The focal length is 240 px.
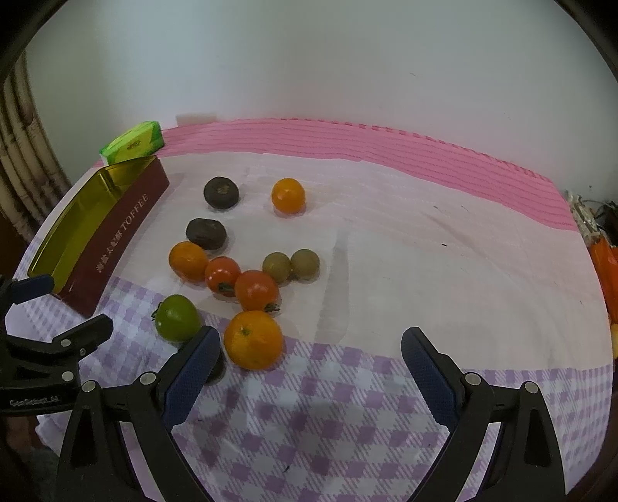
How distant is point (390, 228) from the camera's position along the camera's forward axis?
0.761 feet

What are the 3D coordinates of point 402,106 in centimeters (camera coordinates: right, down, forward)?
(16.7, -28.0, 33.8)

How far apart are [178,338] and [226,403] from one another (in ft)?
0.19

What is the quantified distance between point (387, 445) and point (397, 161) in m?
0.34

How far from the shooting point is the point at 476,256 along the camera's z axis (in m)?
0.21

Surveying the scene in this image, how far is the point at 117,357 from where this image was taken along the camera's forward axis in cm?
15.1

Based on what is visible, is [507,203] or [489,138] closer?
[507,203]

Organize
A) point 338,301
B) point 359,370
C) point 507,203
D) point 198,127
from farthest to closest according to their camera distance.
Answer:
1. point 198,127
2. point 507,203
3. point 338,301
4. point 359,370

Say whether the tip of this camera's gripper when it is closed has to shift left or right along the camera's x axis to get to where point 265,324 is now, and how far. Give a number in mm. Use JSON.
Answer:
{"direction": "left", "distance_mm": 30}

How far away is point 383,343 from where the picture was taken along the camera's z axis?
0.17 meters

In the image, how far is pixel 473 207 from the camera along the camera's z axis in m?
0.26

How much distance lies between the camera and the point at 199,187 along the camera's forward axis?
284 millimetres

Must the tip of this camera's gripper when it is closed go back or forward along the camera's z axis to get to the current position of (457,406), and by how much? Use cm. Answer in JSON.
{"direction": "back", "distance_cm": 7.3}

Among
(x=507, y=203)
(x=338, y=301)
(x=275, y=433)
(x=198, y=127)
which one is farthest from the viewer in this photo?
(x=198, y=127)

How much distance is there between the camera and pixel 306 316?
18.0 cm

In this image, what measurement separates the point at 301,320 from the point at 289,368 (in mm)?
39

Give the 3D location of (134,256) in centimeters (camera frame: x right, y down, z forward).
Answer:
(-20.1, -0.5, 21.9)

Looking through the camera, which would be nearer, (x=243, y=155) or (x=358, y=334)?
(x=358, y=334)

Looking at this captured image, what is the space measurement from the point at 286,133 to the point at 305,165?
11.6 centimetres

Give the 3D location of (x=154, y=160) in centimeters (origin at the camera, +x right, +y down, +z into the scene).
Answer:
(-21.5, -14.0, 25.5)

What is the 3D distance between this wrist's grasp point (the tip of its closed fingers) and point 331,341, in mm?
47

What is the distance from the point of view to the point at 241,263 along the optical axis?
0.21 m

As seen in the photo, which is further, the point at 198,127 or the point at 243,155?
the point at 198,127

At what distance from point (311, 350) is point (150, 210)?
0.28 m

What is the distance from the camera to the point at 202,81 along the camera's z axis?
0.36 metres

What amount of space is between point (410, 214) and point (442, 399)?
0.22m

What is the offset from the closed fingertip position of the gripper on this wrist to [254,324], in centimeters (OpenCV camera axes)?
(-3.7, 0.4, 1.6)
